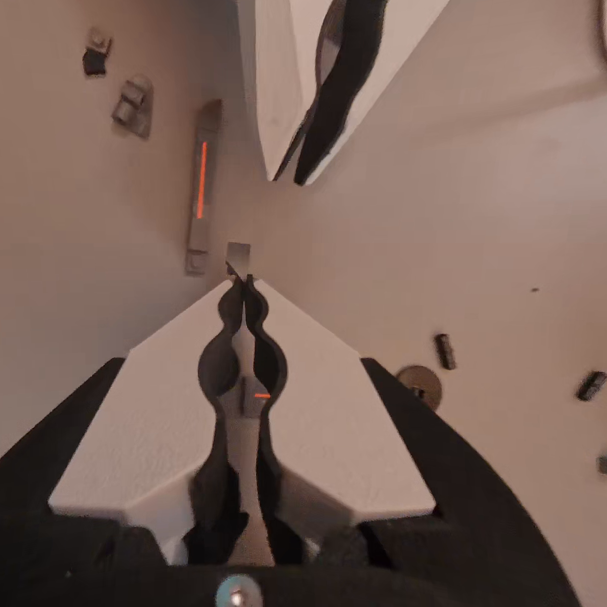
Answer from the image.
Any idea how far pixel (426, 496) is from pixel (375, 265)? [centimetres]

12.9 cm

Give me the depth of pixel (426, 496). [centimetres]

6.8 cm

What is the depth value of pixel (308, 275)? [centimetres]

17.8 cm

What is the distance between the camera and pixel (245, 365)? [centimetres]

16.7 cm

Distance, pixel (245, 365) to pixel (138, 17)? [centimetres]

14.7 cm

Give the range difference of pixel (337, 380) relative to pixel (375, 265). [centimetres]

-9.7 cm

